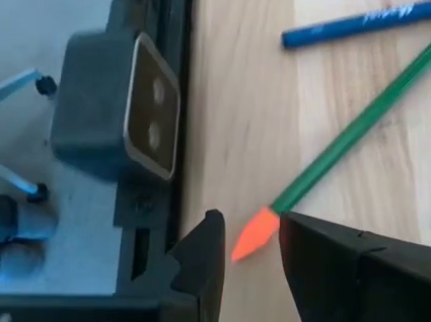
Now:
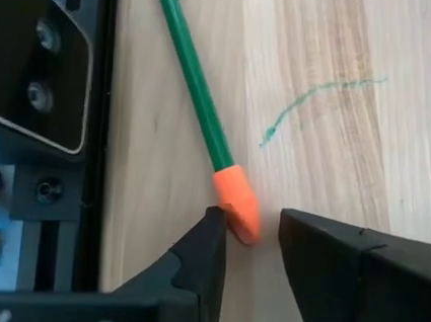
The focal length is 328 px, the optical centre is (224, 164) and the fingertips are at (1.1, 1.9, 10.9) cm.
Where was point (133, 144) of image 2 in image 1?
[208, 169]
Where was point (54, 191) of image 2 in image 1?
[148, 205]
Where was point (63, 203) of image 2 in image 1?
[154, 214]
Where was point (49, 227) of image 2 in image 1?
[140, 233]
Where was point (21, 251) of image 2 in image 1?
[121, 252]
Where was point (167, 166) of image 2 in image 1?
[236, 187]
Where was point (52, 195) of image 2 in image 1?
[146, 208]
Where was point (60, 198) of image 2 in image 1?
[152, 211]
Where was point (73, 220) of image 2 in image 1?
[161, 228]
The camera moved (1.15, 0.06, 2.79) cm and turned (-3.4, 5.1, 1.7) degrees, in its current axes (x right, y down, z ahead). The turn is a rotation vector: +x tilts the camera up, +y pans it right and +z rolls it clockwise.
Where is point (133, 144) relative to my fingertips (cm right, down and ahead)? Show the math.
Match in image 1: (208, 169)
Lens distortion: small
With the camera's turn undone = (208, 169) rotated by (3.4, -5.1, -1.7) degrees = (178, 150)
Shift in x = 178 − 133 = 45 px
Pixels from centre = 178 − 224 = -46 px
Depth = (focal length × move right − pixels from centre × move ahead) / shift = (328 × 1.15 − (-46) × 2.79) / 45 = (377.2 − (-128.34)) / 45 = 505.54 / 45 = 11.2 cm
Right of the camera = (x − centre x) × depth / focal length = (133 − 224) × 11.2 / 328 = -3.1 cm
Down from the camera = (y − centre y) × depth / focal length = (144 − 164) × 11.2 / 328 = -0.7 cm
From the fingertips = (right, down, depth) − fingertips = (-3.1, -0.7, 11.2) − (1.1, 1.9, 10.9) = (-4.2, -2.6, 0.3) cm
Between the fingers? no
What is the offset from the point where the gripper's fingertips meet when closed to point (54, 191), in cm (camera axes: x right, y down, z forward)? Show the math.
Match in image 1: (148, 205)
Lens distortion: small
With the camera's turn undone = (148, 205) rotated by (3.4, -5.1, -1.7) degrees = (118, 189)
Shift in x = 118 − 54 = 64 px
Pixels from centre = 118 − 224 = -106 px
Depth = (focal length × move right − pixels from centre × move ahead) / shift = (328 × 1.15 − (-106) × 2.79) / 64 = (377.2 − (-295.74)) / 64 = 672.94 / 64 = 10.5 cm
Right of the camera = (x − centre x) × depth / focal length = (54 − 224) × 10.5 / 328 = -5.4 cm
Down from the camera = (y − centre y) × depth / focal length = (191 − 164) × 10.5 / 328 = 0.9 cm
From the fingertips = (right, down, depth) − fingertips = (-5.4, 0.9, 10.5) − (1.1, 1.9, 10.9) = (-6.5, -1.0, -0.4) cm
Between the fingers? no
